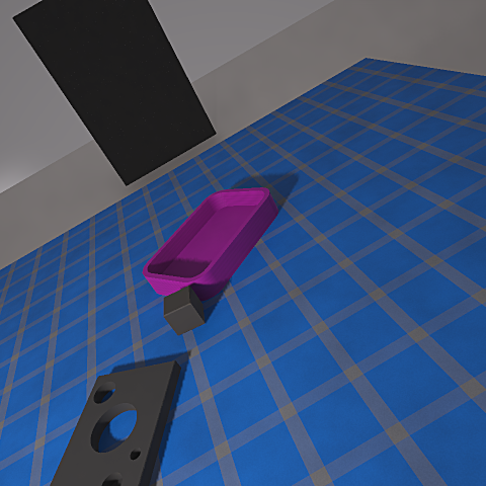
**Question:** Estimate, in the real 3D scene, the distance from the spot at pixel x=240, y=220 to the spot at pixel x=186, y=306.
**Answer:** 15 centimetres

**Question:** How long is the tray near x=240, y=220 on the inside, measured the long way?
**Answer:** 13 centimetres

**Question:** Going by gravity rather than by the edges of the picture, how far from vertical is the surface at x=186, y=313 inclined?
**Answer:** 0 deg

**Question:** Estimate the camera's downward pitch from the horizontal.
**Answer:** 31 deg

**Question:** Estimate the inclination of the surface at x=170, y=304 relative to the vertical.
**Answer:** 90 deg

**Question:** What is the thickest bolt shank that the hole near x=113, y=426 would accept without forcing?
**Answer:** 4 centimetres

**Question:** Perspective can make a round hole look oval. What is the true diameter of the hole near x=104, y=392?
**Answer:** 2 centimetres

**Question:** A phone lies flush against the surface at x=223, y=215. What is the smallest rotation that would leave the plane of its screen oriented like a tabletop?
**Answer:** 0 deg

